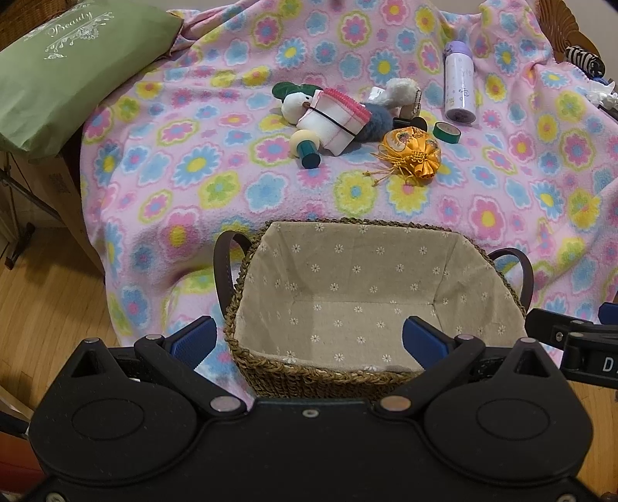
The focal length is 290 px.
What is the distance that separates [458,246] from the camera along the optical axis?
295 mm

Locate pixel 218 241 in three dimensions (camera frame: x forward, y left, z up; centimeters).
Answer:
(20.8, 7.0, 0.7)

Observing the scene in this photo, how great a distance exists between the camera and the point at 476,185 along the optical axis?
33.6 cm

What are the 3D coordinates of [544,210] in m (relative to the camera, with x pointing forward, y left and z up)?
(0.317, -0.342, 0.060)

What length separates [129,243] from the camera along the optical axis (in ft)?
0.966

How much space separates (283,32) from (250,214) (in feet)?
1.404

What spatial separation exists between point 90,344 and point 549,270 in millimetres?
419

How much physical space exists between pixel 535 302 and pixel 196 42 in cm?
77.5

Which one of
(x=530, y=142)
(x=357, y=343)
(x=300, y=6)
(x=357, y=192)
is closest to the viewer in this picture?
(x=357, y=343)

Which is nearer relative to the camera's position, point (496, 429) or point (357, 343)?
point (496, 429)

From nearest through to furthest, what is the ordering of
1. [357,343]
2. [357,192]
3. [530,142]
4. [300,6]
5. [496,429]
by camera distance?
1. [496,429]
2. [357,343]
3. [357,192]
4. [530,142]
5. [300,6]

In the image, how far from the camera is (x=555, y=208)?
1.038 ft

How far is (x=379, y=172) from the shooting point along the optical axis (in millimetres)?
331

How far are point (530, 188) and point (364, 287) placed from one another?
31.2 cm

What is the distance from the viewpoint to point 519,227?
303 millimetres

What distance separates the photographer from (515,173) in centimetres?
36.1

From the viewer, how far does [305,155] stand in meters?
0.319

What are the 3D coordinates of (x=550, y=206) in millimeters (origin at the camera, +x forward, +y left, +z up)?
(322, -364, 68)

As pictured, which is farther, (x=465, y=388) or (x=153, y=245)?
(x=153, y=245)

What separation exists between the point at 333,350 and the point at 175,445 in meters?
0.241

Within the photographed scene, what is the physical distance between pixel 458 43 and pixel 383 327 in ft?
1.924

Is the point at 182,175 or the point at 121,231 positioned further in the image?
the point at 182,175

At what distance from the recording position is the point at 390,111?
16.18 inches
